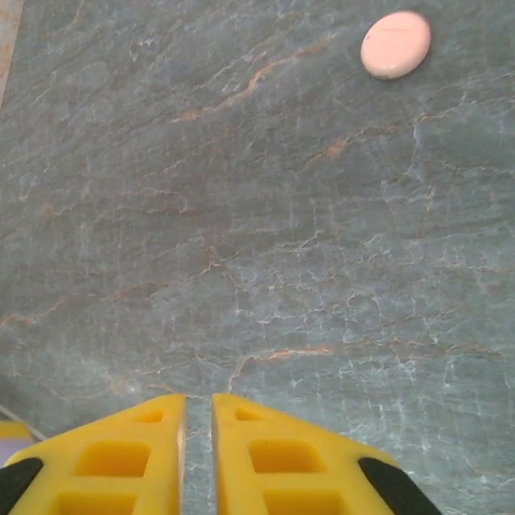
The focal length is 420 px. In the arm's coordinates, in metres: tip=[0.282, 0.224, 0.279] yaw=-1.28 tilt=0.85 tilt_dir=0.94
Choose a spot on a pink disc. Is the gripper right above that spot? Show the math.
Pink disc: at (396, 44)
Where the gripper would land: (400, 356)
Error right in the picture ~ 0.021 m
Error up in the picture ~ 0.234 m
Picture right, in the arm's axes = (cos(yaw), sin(yaw)) = (cos(-1.28), sin(-1.28)) = (0.287, -0.958)
Picture up, in the arm's axes = (-sin(yaw), cos(yaw)) = (0.958, 0.287)
Move = error right * picture right + error up * picture up = 0.021 * (0.287, -0.958) + 0.234 * (0.958, 0.287) = (0.230, 0.047) m
Target = tip + move = (0.282, 0.224) + (0.230, 0.047) = (0.512, 0.271) m
Distance to move = sqrt(0.230**2 + 0.047**2) = 0.235 m
Lined up (within 0.02 m)? 0.235 >= 0.02, so no
